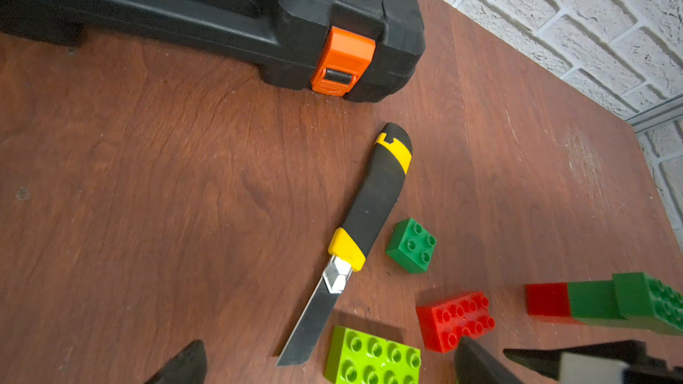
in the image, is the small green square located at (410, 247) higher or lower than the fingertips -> higher
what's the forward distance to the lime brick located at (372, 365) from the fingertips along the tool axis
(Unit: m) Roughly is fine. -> 0.04 m
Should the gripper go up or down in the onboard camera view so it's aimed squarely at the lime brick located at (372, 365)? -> down
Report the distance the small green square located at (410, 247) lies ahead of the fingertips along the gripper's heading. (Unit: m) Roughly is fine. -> 0.11 m
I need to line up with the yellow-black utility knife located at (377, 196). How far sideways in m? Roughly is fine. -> 0.04 m right
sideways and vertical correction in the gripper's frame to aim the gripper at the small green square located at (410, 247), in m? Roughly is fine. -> 0.06 m right / 0.04 m down
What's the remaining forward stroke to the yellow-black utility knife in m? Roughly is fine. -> 0.13 m
